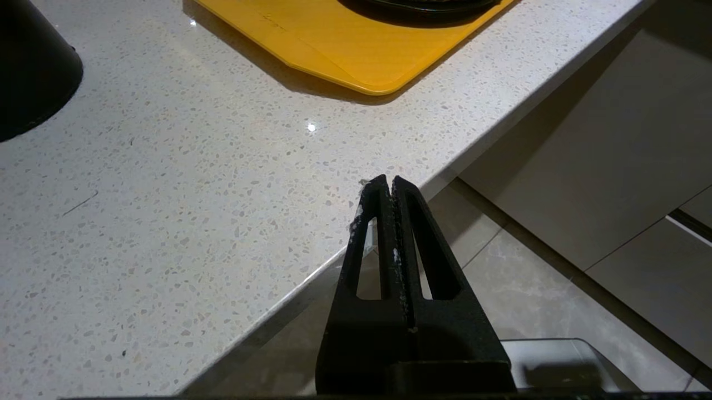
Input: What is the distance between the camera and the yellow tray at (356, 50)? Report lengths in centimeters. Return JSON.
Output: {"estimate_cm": 32.6}
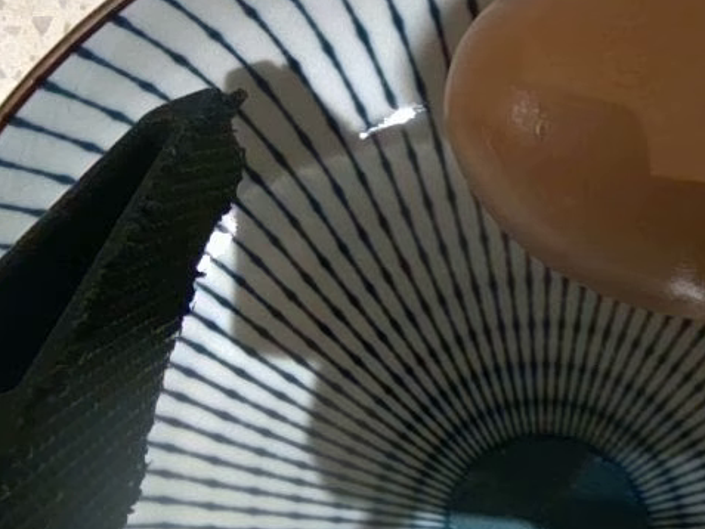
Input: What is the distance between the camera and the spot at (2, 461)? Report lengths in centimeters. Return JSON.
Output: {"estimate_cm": 7.9}
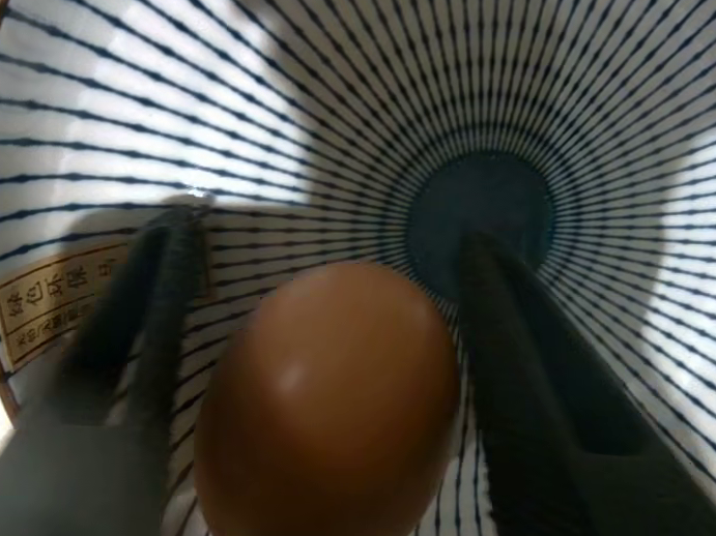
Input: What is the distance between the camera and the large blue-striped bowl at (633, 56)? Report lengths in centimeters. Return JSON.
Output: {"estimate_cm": 13.4}
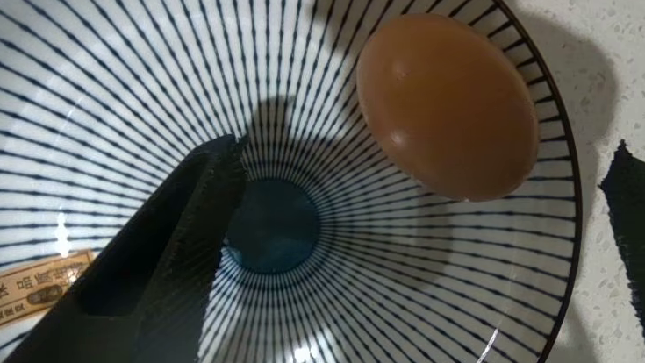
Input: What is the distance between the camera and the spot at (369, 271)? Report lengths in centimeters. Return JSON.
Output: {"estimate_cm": 18.1}
